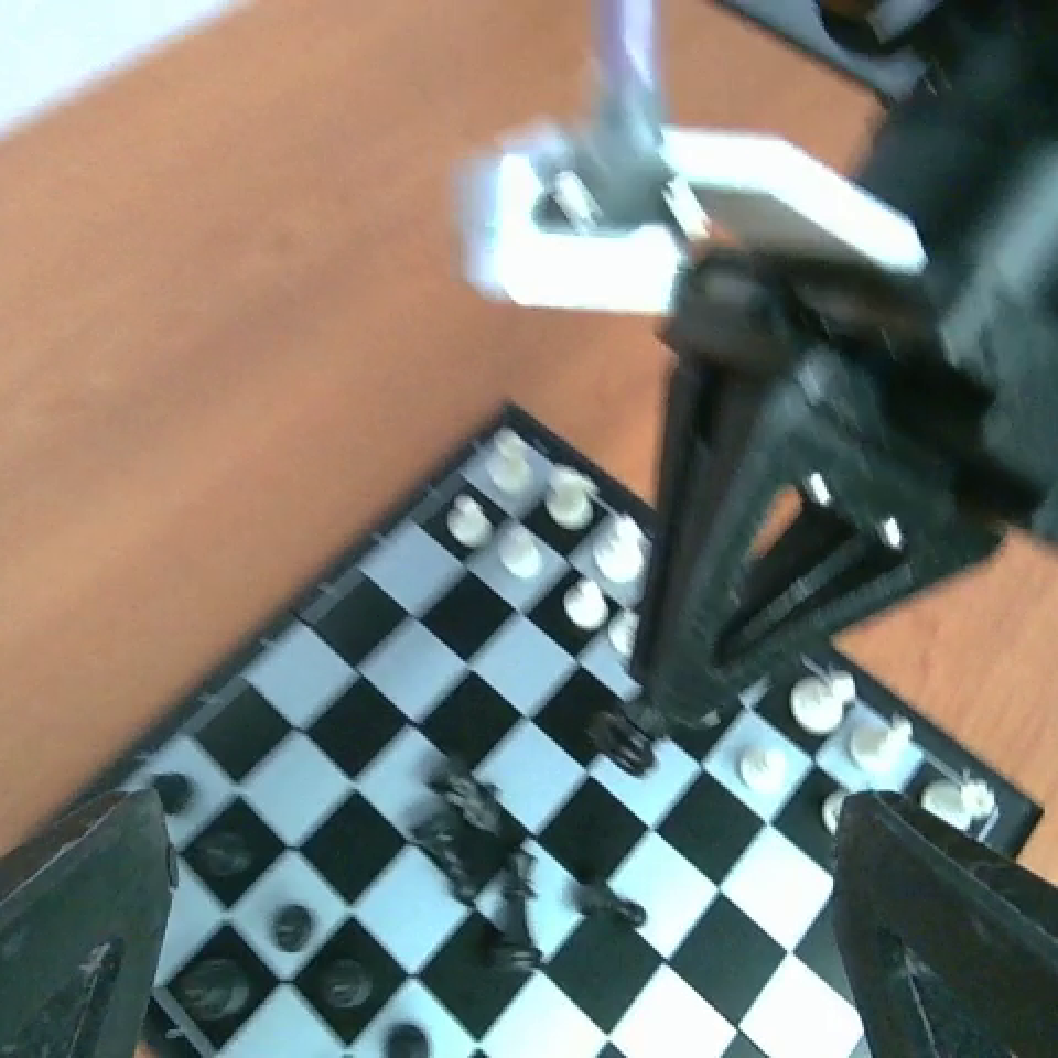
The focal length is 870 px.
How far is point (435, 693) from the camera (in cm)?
34.7
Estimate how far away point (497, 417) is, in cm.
40.9
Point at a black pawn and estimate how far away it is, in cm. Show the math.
Location: (210, 990)
Opposite edges: (184, 1005), (243, 976)
Size in pixels = sqrt((243 - 184)^2 + (1005 - 976)^2) = 66 px
Real size ≈ 2.3 cm
Distance from the camera = focal length * real size / size in pixels = 870 * 2.3 / 66 = 30.3 cm
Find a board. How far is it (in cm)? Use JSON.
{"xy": [422, 660], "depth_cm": 35.4}
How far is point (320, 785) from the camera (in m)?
0.33
